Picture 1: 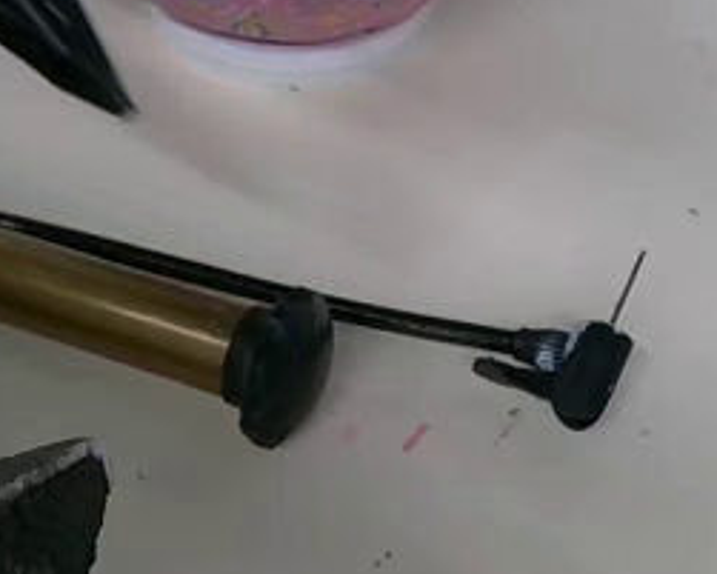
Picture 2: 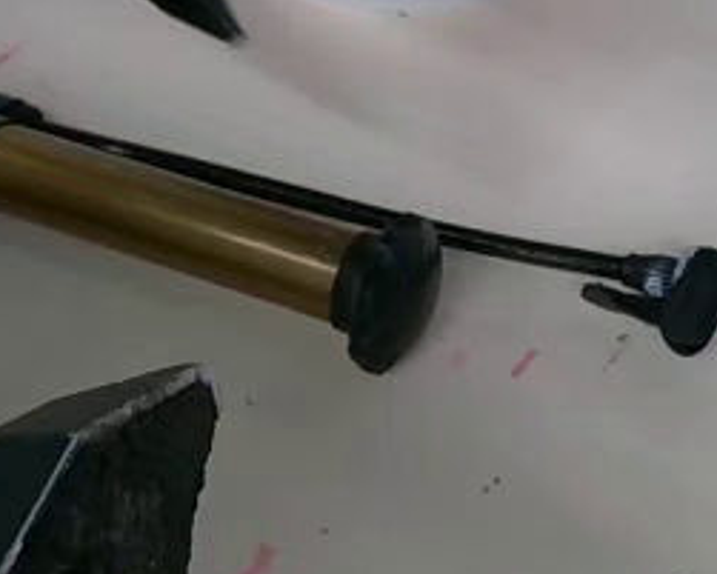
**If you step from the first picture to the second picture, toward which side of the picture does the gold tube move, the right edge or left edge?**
Right edge.

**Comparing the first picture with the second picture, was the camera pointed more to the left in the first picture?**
No.

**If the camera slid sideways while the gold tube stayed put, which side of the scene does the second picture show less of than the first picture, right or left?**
Right.

